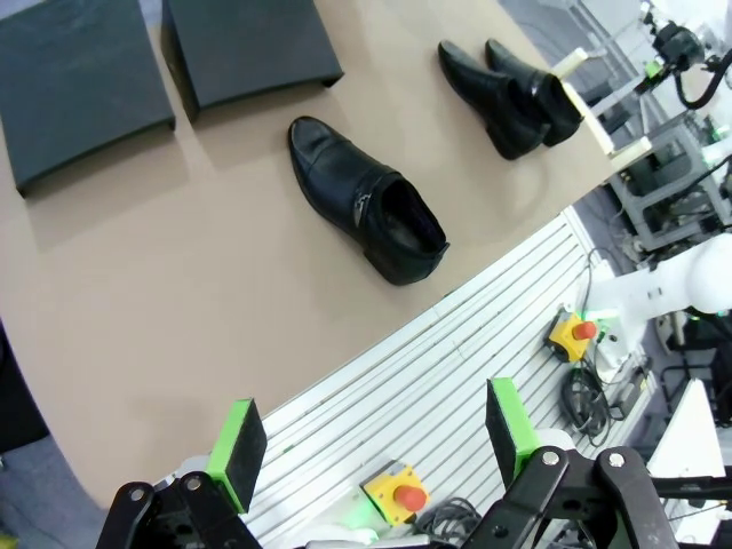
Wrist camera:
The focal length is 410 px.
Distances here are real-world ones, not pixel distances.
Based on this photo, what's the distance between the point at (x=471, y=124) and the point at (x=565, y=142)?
approx. 27.7 centimetres
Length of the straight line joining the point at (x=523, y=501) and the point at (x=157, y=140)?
approx. 55.3 centimetres
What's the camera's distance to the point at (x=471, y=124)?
approx. 70.8 centimetres
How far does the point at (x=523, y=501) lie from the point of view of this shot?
approx. 8.7 centimetres
